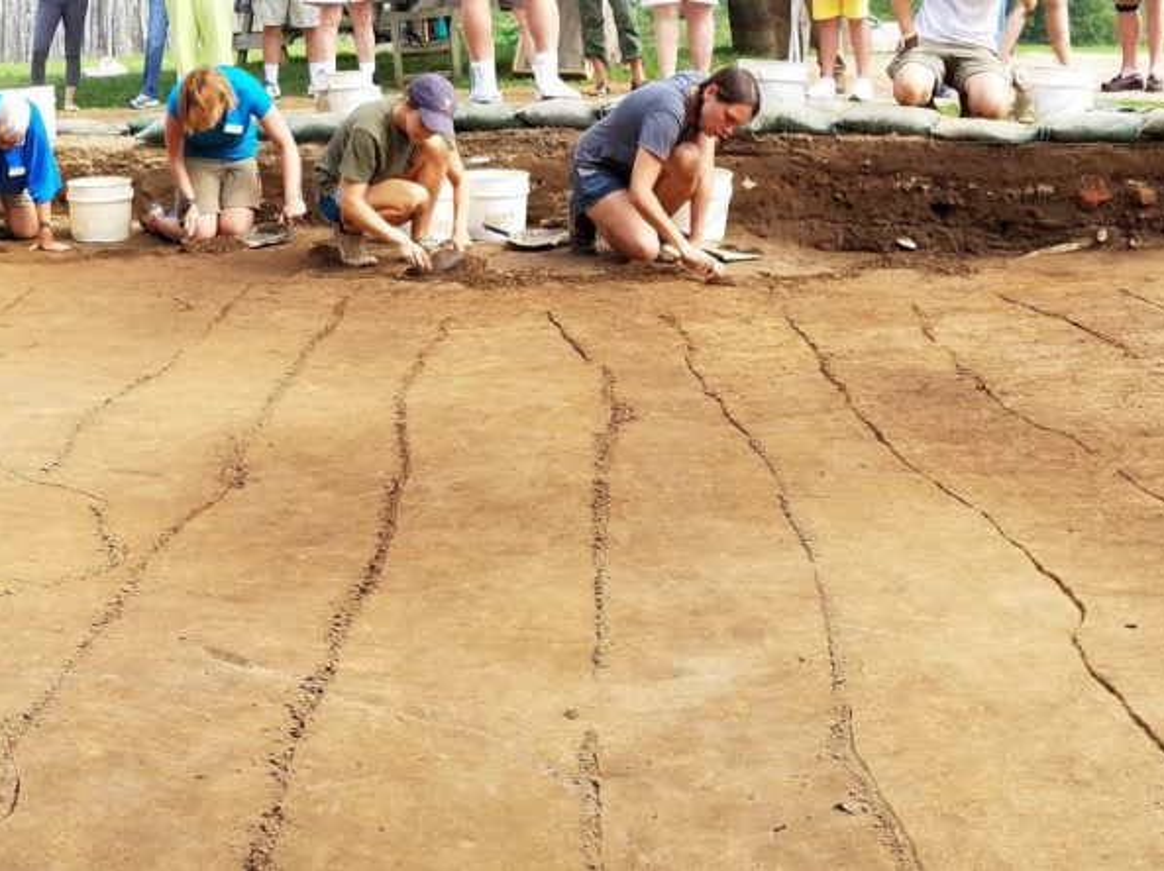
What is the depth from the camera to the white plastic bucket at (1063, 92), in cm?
989.8
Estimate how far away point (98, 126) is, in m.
10.492
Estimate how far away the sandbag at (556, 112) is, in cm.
985.2
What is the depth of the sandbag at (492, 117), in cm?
984.4
